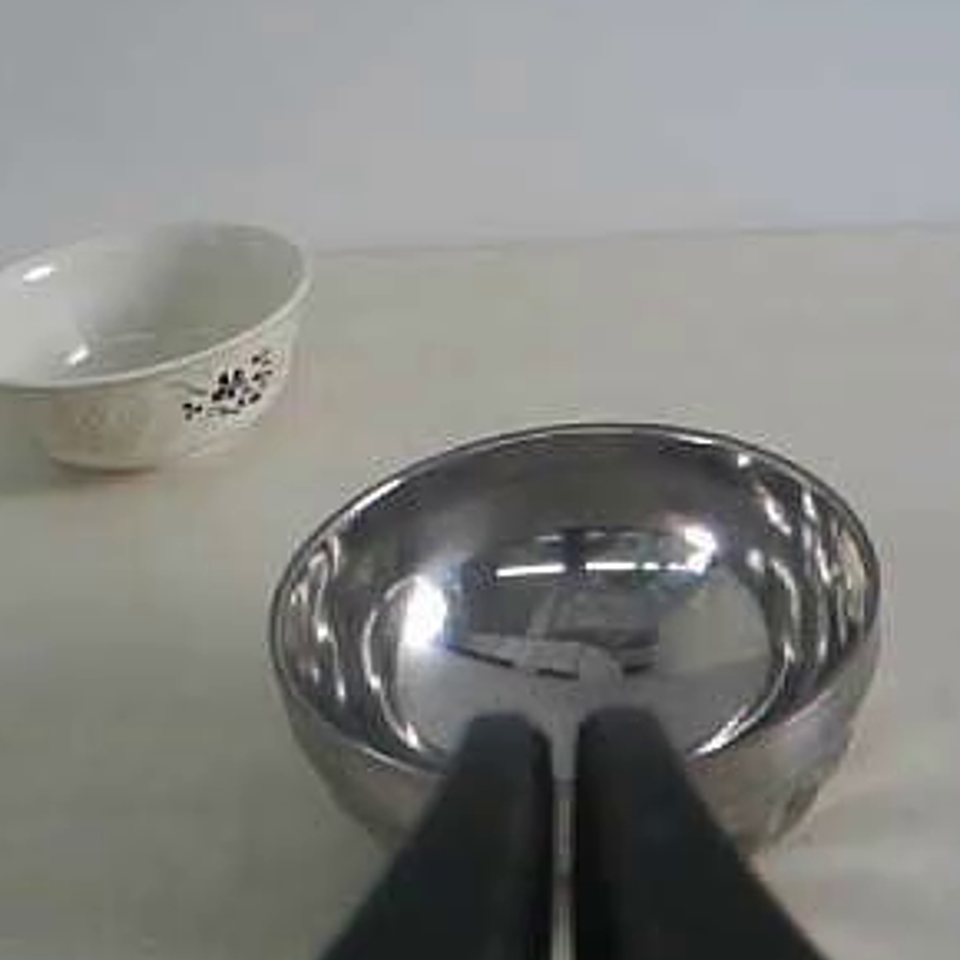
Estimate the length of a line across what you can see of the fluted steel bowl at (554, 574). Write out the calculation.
Physical span ≈ 13.1 cm
Edges: (272, 623), (874, 640)
Apparent span = √((874 − 272)² + (640 − 623)²) = 602 px
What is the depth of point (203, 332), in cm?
61.1
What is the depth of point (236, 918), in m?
0.381
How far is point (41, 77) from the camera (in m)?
0.696
